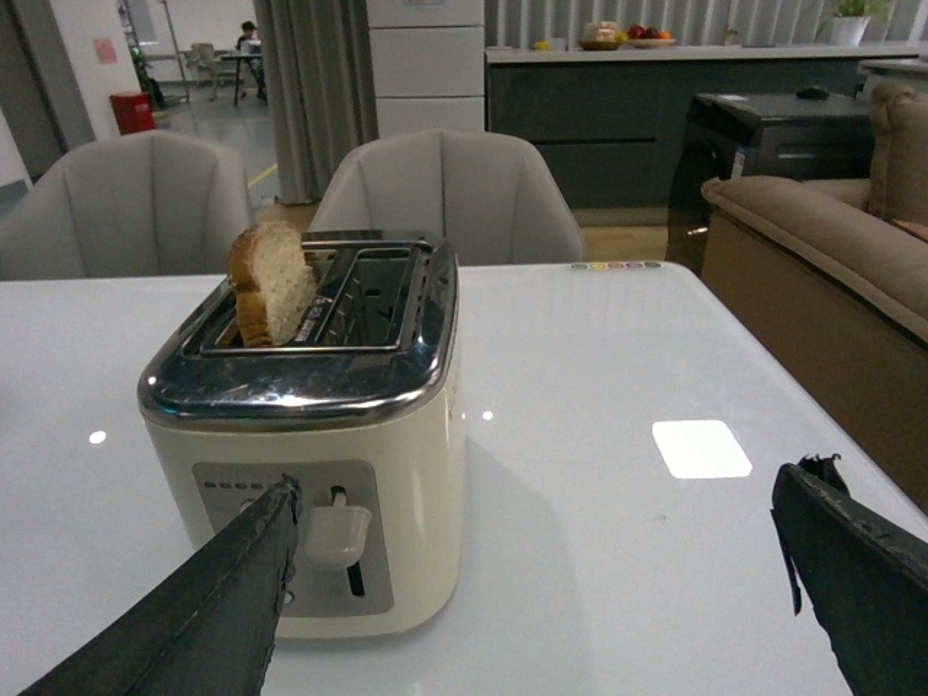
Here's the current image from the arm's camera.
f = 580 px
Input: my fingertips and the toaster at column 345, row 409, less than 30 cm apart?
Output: yes
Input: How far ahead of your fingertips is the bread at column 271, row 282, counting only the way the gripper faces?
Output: 24 cm
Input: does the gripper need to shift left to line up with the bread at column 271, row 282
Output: yes
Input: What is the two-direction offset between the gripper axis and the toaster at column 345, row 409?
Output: left: 6 cm, down: 8 cm
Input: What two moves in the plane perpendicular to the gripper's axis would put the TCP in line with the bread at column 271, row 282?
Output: left: 12 cm, down: 6 cm
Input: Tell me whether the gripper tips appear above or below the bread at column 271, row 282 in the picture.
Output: below
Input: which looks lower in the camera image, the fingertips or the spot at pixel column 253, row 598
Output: the spot at pixel column 253, row 598
